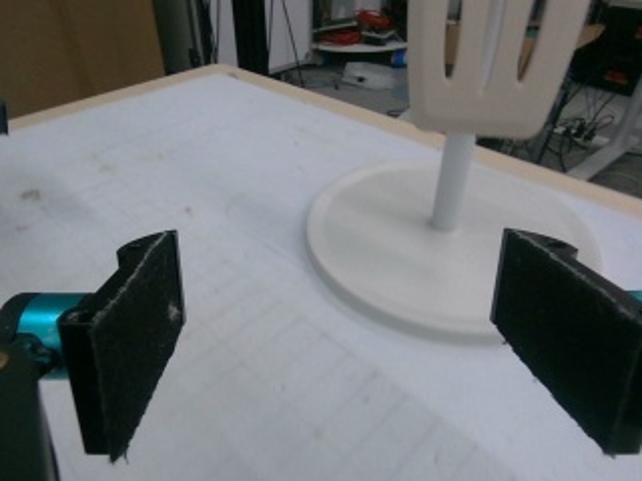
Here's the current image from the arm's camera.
From where the camera stands, is the point at (638, 367) or the point at (348, 99) closer? point at (638, 367)
Depth of the point at (498, 93) from the viewer in centimeters? 25.6
Let me know the depth of the point at (147, 35). I need it in centimeters. 176.9
Work out whether the point at (9, 235) or the point at (35, 339) is the more distant one. point at (9, 235)
